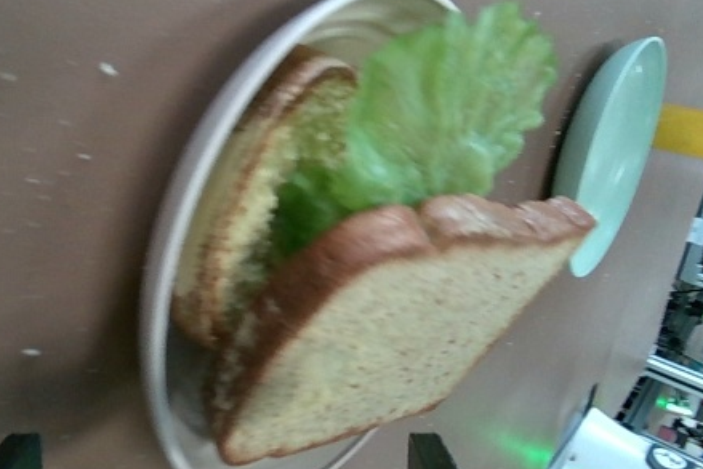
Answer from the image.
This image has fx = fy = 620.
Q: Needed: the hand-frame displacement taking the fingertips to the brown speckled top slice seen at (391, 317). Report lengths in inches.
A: 1.9 in to the right, then 1.1 in up, then 0.9 in forward
